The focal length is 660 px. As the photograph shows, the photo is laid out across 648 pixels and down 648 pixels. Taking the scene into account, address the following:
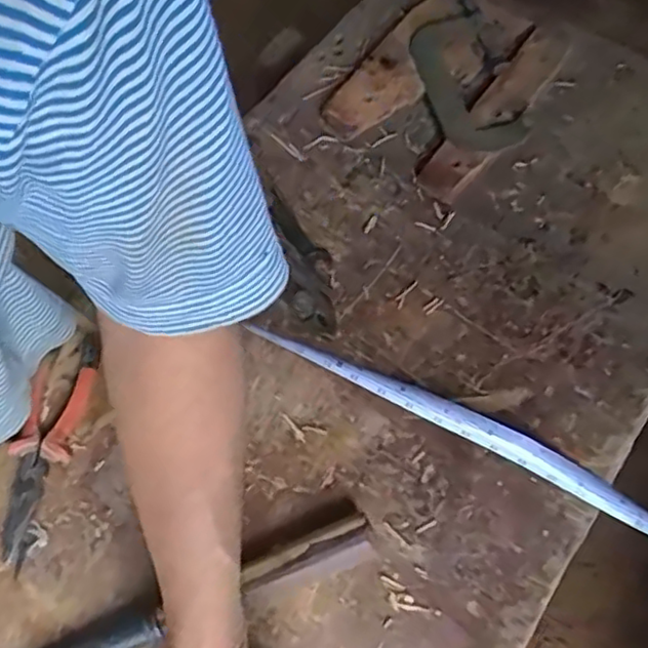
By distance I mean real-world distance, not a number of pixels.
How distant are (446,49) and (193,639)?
0.622m

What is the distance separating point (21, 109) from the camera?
0.203 metres

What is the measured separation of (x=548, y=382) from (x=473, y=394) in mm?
67

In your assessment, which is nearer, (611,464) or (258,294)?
(258,294)

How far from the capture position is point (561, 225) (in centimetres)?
65.1

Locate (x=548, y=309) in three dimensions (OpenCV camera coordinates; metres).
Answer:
(0.203, -0.014, 0.612)

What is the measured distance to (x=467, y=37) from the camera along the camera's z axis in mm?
720

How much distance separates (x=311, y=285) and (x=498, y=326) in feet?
0.574

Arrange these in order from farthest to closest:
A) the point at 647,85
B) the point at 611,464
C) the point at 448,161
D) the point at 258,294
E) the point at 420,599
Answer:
the point at 647,85 → the point at 448,161 → the point at 611,464 → the point at 420,599 → the point at 258,294

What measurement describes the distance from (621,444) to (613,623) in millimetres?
772

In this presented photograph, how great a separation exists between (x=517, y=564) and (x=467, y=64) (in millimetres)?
510

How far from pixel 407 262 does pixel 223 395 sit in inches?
12.08

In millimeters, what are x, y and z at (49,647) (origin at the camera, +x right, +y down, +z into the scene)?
(-200, 235, 477)

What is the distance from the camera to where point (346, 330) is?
60.0cm

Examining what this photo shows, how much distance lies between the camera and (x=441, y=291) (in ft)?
2.035

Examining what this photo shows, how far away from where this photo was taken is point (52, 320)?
51.1 centimetres

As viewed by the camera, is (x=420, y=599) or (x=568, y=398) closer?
(x=420, y=599)

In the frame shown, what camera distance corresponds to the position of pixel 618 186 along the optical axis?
676 mm

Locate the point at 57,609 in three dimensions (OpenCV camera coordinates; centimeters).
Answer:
(-20.0, 21.4, 49.2)

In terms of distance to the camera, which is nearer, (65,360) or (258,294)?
(258,294)

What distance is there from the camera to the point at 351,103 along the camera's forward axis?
681 mm

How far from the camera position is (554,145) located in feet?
2.298

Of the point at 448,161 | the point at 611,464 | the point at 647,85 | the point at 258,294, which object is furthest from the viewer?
the point at 647,85
